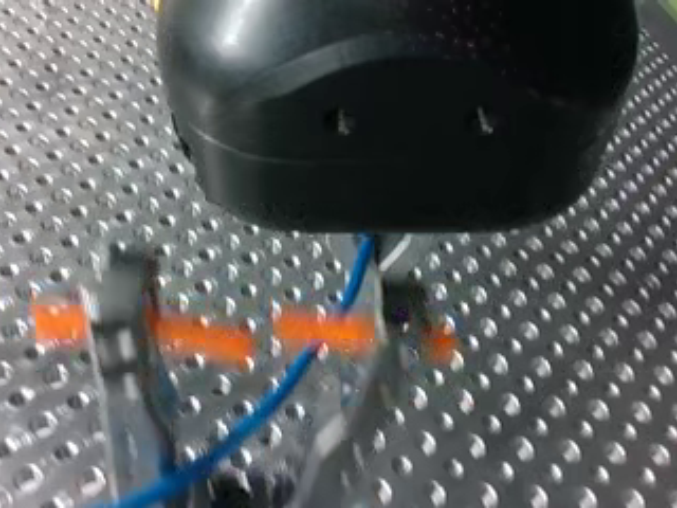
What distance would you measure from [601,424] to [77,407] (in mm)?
210

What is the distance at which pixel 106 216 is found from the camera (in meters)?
0.302

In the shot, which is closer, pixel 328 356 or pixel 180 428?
pixel 180 428

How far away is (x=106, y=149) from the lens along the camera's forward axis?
336 millimetres

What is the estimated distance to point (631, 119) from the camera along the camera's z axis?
46.7cm

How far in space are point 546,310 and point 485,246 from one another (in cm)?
4.6

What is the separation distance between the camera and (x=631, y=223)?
14.88 inches

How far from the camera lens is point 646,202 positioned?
0.396 metres

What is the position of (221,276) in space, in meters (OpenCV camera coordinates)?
(-0.054, 0.010, 0.292)

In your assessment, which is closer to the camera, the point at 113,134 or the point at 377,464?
the point at 377,464

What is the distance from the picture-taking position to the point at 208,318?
0.893 feet

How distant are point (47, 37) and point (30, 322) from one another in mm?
228

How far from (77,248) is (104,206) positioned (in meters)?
0.031

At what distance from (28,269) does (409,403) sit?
0.170 metres

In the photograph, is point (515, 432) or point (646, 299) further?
point (646, 299)

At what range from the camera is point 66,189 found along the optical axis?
0.310 m

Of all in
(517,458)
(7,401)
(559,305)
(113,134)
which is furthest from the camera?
(113,134)

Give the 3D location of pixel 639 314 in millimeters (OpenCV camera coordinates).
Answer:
(150, 30, 325)

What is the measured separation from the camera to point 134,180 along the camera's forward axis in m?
0.324

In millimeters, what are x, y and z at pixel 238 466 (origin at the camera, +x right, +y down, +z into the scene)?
(-36, 76, 228)

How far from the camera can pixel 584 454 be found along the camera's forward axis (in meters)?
0.260

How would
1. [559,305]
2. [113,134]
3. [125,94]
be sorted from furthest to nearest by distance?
[125,94]
[113,134]
[559,305]

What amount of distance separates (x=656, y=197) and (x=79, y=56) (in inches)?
14.33
